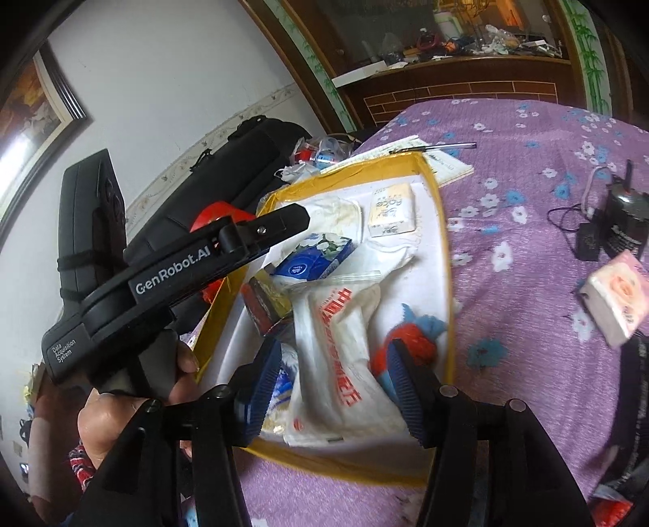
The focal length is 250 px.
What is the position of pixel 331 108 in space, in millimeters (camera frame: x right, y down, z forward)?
(3, -1107, 1341)

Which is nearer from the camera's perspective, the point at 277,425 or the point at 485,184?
the point at 277,425

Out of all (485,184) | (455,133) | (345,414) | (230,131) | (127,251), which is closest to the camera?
(345,414)

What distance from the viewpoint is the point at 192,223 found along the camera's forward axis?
37.19 inches

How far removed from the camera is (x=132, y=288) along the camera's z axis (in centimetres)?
7.1

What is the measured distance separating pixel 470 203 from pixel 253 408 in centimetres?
26.8

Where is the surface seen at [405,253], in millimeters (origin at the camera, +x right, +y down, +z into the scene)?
(60, -21, 194)

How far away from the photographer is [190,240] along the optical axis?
8.3 centimetres

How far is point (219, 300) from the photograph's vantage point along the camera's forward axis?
0.26 meters

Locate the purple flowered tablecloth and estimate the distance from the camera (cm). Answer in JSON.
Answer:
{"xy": [527, 284], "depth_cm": 15.0}

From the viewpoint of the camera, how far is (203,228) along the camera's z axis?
8.6cm

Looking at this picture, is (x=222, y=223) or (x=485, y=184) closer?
(x=222, y=223)

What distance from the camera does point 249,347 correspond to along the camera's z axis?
0.24 meters

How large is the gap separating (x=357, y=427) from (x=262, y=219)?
0.12 meters

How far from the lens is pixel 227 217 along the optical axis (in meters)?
0.09

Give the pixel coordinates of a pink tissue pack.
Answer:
(617,300)

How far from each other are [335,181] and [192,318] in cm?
90.9

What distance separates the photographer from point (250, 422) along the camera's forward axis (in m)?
0.07

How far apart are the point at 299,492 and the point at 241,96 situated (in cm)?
171.6
